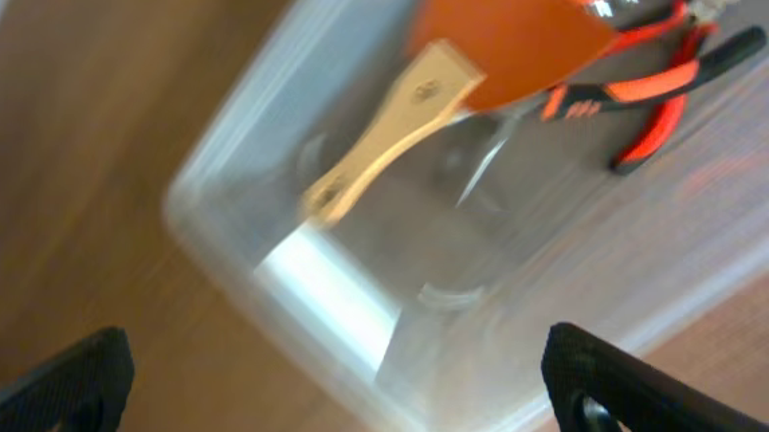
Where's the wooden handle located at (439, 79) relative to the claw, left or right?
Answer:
Right
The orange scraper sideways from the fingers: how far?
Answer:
Right 0.09 metres
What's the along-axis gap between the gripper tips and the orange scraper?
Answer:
0.17 metres
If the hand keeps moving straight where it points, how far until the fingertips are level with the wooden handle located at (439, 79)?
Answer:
0.17 metres
